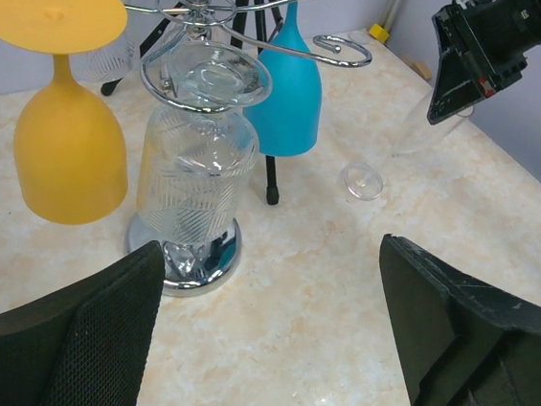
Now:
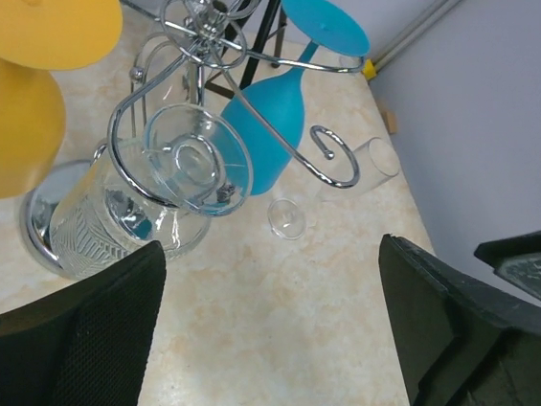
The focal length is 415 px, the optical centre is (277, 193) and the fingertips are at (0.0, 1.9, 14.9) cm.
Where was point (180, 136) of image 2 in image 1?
[199, 64]
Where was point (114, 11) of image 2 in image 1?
[116, 4]
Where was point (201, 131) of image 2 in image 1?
[215, 59]
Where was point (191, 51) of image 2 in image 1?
[191, 20]
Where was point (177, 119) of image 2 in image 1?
[190, 52]
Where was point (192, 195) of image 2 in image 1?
[226, 98]
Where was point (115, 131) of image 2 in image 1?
[148, 78]
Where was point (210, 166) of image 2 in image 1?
[231, 78]
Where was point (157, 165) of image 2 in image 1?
[190, 88]
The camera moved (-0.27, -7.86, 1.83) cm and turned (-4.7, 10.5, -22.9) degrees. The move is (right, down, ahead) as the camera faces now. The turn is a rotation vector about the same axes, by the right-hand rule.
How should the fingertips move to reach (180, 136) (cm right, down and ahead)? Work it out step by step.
In image 1: (199, 64)
Lens distortion: small
With the camera's turn undone = (199, 64) rotated by (4.7, -10.5, 22.9) degrees = (184, -18)
Parallax in y = -18 - 136 = -154 px
Pixels from centre = -18 - 193 = -211 px
Depth = (focal length · move down - pixels from centre · move ahead) / parallax = (415 · (-7.86) - (-211) · 1.83) / (-154) = (-3261.9 - (-386.13)) / (-154) = -2875.77 / (-154) = 18.7 cm
Right of the camera = (x - centre x) · depth / focal length = (180 - 277) · 18.7 / 415 = -4.4 cm
Down from the camera = (y - centre y) · depth / focal length = (136 - 193) · 18.7 / 415 = -2.6 cm
Offset = (right, down, depth) - fingertips = (-4.4, -2.6, 18.7) - (0.0, 1.9, 14.9) = (-4.4, -4.5, 3.8) cm
If I closed now, would that point be between the fingertips? no
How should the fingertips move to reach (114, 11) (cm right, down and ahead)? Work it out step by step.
In image 1: (116, 4)
Lens distortion: small
With the camera's turn undone = (116, 4) rotated by (4.7, -10.5, 22.9) degrees = (121, -126)
Parallax in y = -126 - 11 = -137 px
Pixels from centre = -126 - 193 = -319 px
Depth = (focal length · move down - pixels from centre · move ahead) / parallax = (415 · (-7.86) - (-319) · 1.83) / (-137) = (-3261.9 - (-583.77)) / (-137) = -2678.13 / (-137) = 19.5 cm
Right of the camera = (x - centre x) · depth / focal length = (114 - 277) · 19.5 / 415 = -7.7 cm
Down from the camera = (y - centre y) · depth / focal length = (11 - 193) · 19.5 / 415 = -8.6 cm
Offset = (right, down, depth) - fingertips = (-7.7, -8.6, 19.5) - (0.0, 1.9, 14.9) = (-7.7, -10.5, 4.6) cm
If I closed now, would that point be between the fingertips? no
